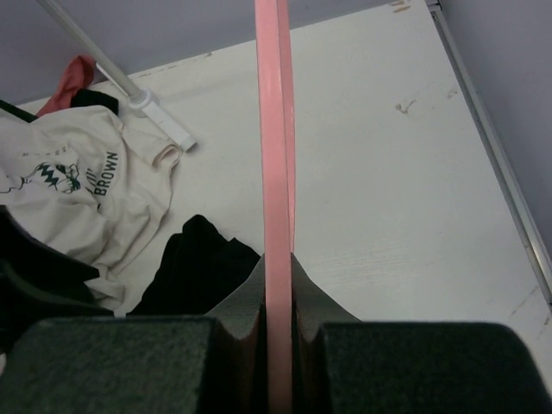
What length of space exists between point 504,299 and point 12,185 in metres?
0.740

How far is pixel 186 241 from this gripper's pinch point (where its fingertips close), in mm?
372

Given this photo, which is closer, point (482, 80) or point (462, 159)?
point (462, 159)

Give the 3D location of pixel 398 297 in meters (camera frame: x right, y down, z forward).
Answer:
(0.157, 0.117, 0.461)

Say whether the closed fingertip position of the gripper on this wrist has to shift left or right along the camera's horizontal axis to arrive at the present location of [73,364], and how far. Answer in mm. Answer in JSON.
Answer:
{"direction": "left", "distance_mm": 18}

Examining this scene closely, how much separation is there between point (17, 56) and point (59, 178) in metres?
0.368

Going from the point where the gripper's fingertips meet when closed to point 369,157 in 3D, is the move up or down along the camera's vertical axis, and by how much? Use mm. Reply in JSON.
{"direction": "up", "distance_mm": 107}

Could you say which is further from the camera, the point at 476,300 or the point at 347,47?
the point at 347,47

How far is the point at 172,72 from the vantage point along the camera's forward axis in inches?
29.00

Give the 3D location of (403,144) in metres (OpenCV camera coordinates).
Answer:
(0.195, -0.110, 0.547)

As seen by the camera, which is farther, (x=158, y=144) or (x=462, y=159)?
(x=158, y=144)

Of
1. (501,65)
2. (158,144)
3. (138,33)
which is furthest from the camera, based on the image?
(138,33)

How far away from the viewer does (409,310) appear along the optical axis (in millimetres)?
452

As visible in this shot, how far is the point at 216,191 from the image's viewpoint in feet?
1.946

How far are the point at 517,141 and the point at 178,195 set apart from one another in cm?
54.7

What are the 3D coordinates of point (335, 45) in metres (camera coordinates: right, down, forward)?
(0.104, -0.327, 0.659)

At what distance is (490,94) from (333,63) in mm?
276

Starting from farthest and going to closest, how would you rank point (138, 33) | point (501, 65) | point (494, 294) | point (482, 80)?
point (138, 33), point (482, 80), point (501, 65), point (494, 294)

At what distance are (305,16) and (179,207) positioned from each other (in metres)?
0.479

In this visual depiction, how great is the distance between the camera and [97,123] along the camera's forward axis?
665mm

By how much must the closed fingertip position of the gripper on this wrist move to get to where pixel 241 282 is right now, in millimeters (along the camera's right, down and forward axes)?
(-53, 73, 290)

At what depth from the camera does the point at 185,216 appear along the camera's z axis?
0.587 metres

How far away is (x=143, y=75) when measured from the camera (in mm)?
755

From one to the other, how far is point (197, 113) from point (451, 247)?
1.687 feet

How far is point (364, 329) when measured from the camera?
1.33 inches

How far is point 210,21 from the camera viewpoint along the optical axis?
70.8 centimetres

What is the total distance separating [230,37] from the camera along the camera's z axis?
0.745m
